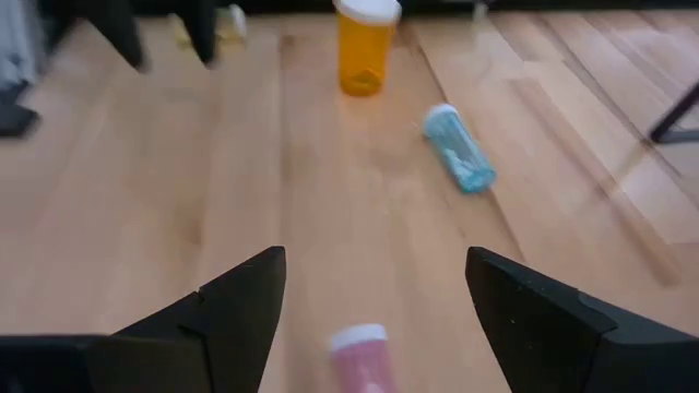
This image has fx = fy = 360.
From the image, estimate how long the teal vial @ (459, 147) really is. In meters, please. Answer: ~0.067 m
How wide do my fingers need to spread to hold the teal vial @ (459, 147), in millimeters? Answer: ~25 mm
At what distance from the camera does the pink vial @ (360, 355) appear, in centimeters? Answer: ~15.2 cm
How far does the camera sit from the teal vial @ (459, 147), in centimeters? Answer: ~23.9 cm
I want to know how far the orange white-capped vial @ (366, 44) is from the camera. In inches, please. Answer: ~10.3 in
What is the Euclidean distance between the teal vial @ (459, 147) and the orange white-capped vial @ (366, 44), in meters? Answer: ~0.103 m
